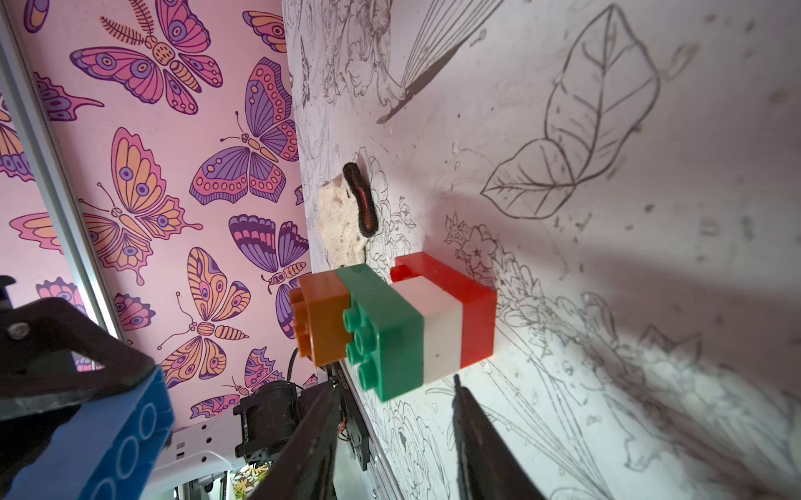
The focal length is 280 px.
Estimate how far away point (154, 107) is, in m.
0.495
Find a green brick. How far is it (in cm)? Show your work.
Position in the image: (382, 320)
Opposite edges: (354, 335), (423, 325)
Apparent span = √((423 - 354)² + (335 - 325)²) = 70 px
True span ≈ 2.7 cm
Distance = focal length × true span / apparent span = 280 × 2.7 / 70 = 10.8 cm
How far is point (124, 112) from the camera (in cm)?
48.0
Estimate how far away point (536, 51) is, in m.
0.092
